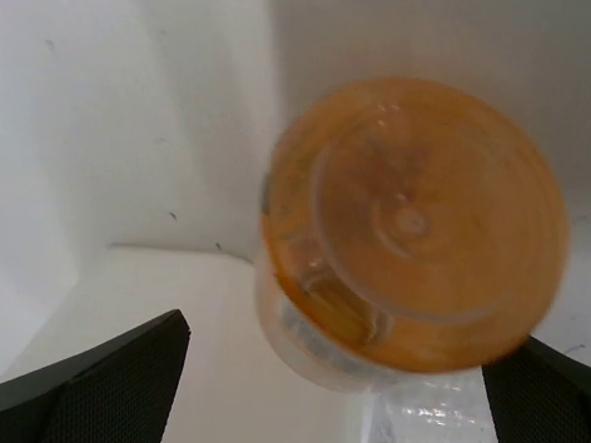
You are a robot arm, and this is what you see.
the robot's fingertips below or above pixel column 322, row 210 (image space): below
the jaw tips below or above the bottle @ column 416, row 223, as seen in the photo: below
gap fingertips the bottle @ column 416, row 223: 51 mm
